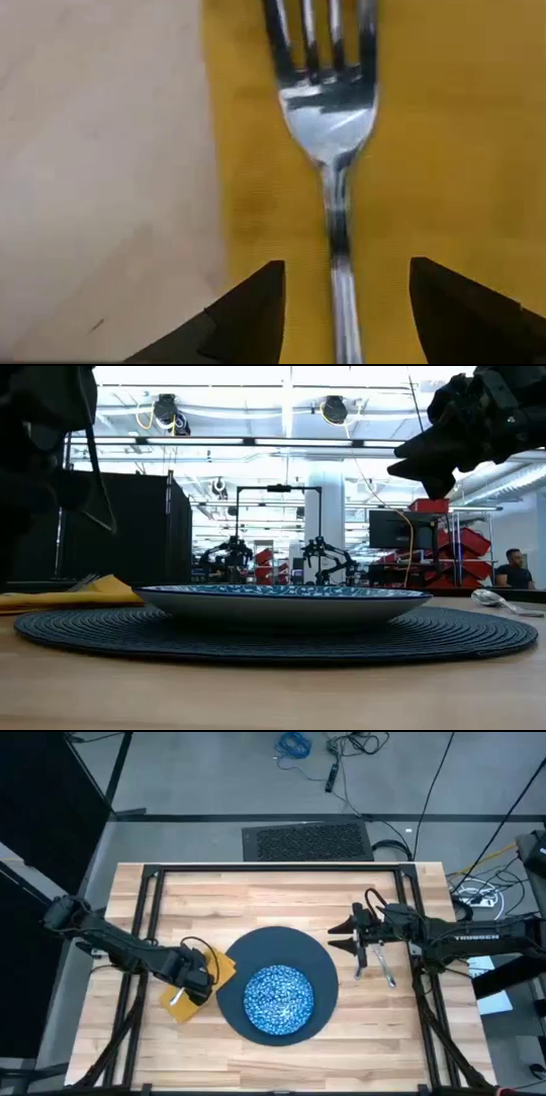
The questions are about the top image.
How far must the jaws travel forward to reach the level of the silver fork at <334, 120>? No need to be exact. 0.01 m
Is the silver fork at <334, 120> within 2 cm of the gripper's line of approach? No
